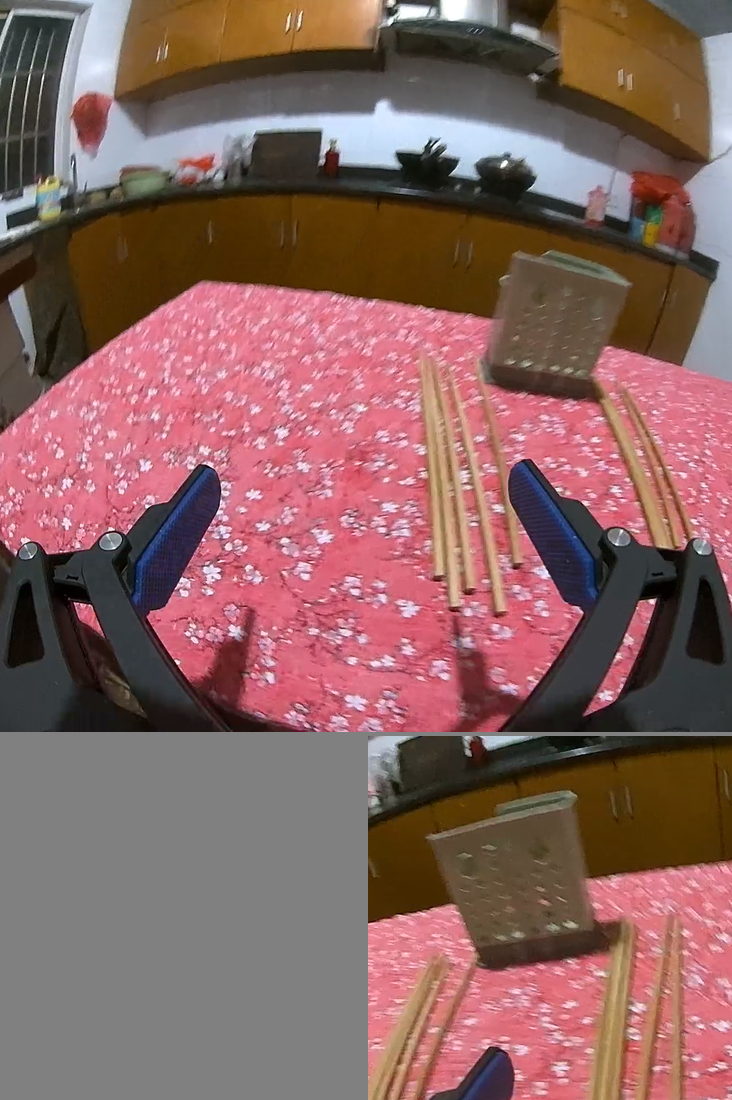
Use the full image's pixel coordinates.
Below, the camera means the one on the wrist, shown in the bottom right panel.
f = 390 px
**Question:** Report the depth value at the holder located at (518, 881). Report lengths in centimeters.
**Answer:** 35.3 cm

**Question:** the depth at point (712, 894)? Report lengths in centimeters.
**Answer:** 41.6 cm

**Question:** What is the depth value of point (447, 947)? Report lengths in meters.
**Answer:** 0.474 m

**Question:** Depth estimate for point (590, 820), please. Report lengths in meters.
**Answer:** 1.479 m

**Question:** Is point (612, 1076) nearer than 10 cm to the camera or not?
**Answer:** no

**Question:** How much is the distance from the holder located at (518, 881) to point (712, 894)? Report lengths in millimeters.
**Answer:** 222 mm

